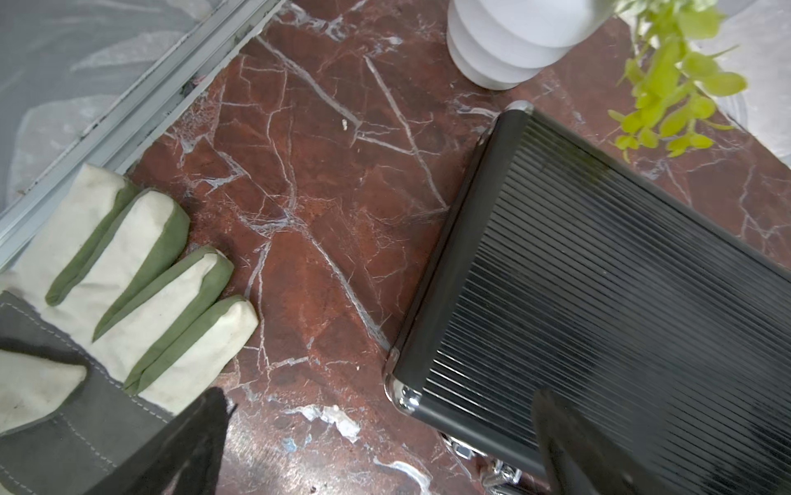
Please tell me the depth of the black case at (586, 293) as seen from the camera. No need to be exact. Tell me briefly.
Roughly 18 cm.

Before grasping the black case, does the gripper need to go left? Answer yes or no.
No.

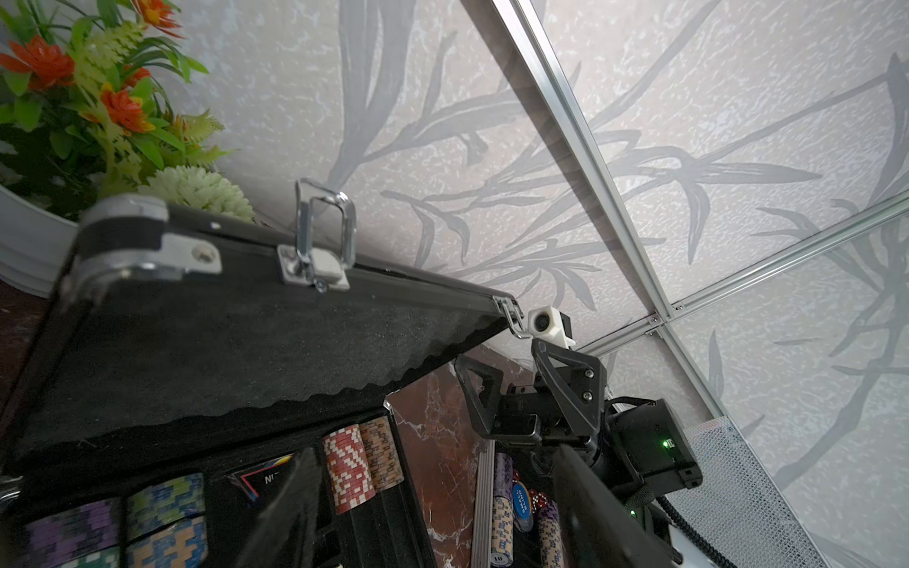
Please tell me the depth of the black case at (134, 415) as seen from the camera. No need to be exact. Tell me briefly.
Roughly 19 cm.

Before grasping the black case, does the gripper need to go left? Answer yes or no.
Yes.

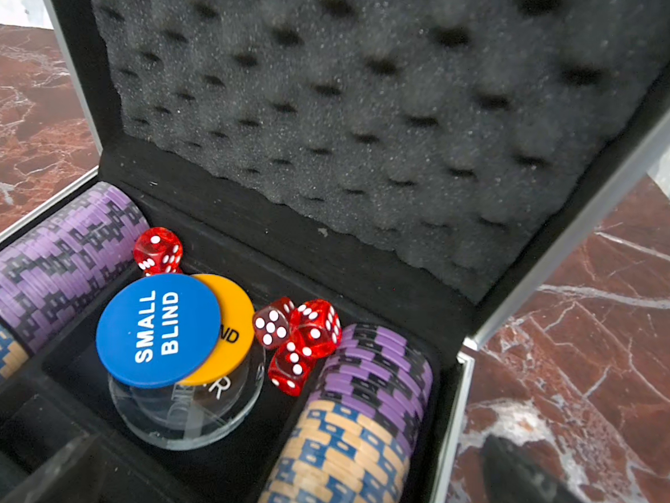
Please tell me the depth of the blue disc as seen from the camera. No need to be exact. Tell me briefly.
Roughly 16 cm.

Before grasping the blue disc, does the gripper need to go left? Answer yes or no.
Yes.

